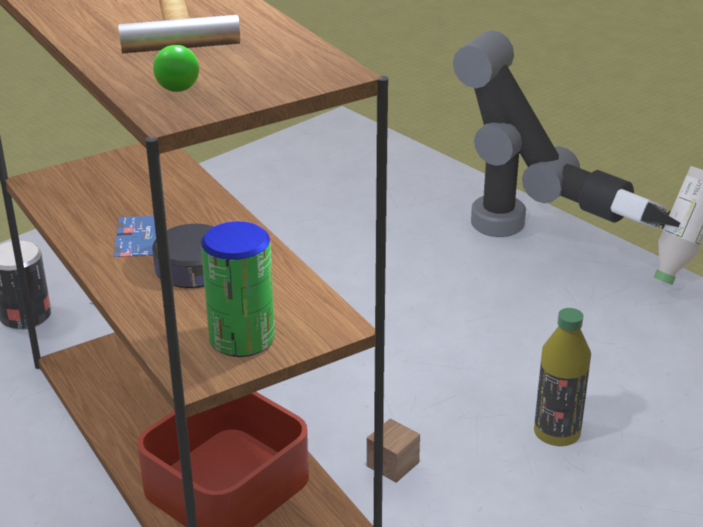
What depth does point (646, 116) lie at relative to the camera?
3755 mm

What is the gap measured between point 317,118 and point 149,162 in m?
1.34

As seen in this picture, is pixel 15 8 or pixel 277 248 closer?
pixel 15 8

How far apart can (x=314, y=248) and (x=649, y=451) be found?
64.5cm

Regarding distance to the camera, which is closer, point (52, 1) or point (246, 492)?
point (52, 1)

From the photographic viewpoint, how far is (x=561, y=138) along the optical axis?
142.84 inches

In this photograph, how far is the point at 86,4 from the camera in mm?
1226

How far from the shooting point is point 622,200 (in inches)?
70.61

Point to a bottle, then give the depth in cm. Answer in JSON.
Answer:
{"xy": [563, 382], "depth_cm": 146.3}

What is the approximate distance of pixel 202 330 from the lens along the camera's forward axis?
4.030ft

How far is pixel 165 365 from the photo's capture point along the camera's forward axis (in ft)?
3.87

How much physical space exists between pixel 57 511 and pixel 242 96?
2.089ft

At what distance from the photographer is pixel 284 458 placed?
1380 millimetres

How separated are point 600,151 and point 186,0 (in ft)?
8.19

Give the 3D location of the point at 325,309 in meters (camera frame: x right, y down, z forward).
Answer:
(-0.027, 0.048, 1.259)

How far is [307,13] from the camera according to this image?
448.8 cm

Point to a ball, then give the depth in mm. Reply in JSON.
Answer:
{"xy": [176, 68], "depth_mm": 1022}

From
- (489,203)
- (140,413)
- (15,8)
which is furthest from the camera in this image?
(489,203)

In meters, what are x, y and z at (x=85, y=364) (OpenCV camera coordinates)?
(-0.362, 0.137, 1.639)
